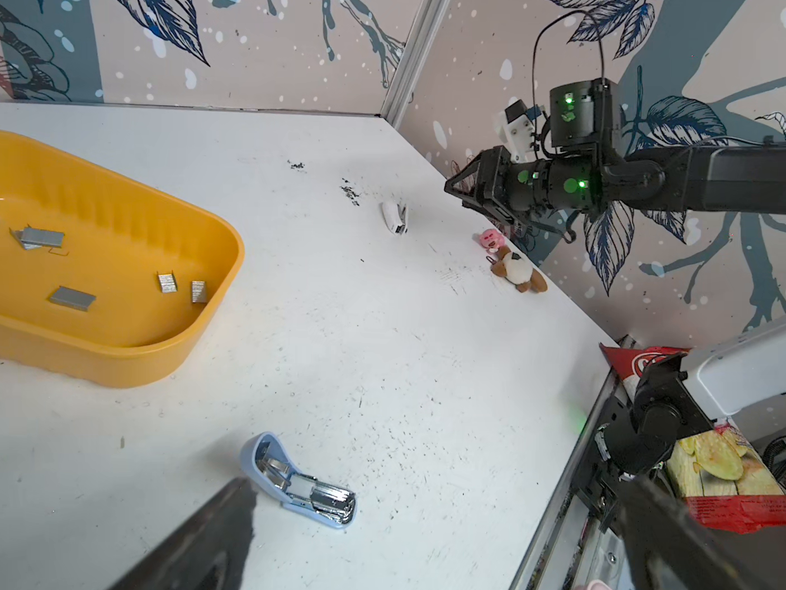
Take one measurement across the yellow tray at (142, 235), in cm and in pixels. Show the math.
True span ≈ 17.3 cm
Edges: (25, 363), (83, 160)
Span in the image = √((83 - 25)² + (363 - 160)²) = 211 px
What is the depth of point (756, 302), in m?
0.620
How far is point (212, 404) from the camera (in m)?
0.322
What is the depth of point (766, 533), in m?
0.541
